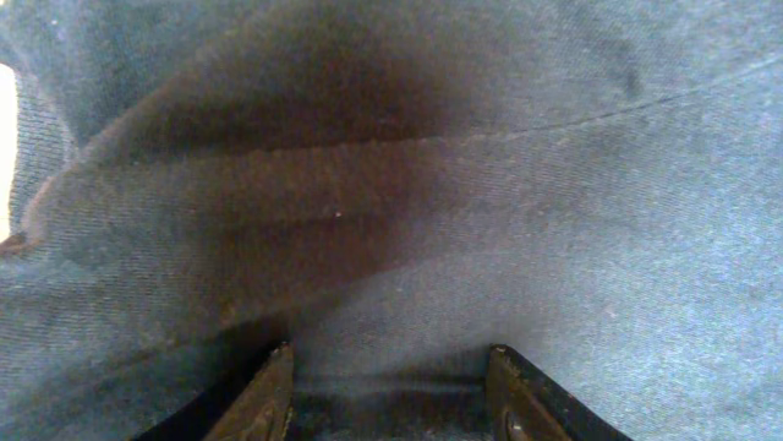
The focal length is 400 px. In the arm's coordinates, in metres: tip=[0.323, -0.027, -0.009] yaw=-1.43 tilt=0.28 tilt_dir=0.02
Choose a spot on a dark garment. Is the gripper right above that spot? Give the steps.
Dark garment: at (411, 181)
Spot straight below the gripper: (388, 358)
Offset right in the picture ≈ 0.005 m
Offset up in the picture ≈ 0.043 m
Picture right, in the arm's axes = (cos(yaw), sin(yaw)) = (cos(-1.43), sin(-1.43)) = (0.140, -0.990)
Picture up, in the arm's axes = (-sin(yaw), cos(yaw)) = (0.990, 0.140)
Move = offset right × picture right + offset up × picture up = 0.005 × (0.140, -0.990) + 0.043 × (0.990, 0.140) = (0.043, 0.001) m
Goal = tip + move = (0.323, -0.027) + (0.043, 0.001) = (0.366, -0.026) m
Length of the move = √(0.043² + 0.001²) = 0.043 m
Lined up (within 0.02 m)? 0.043 ≥ 0.02, so no
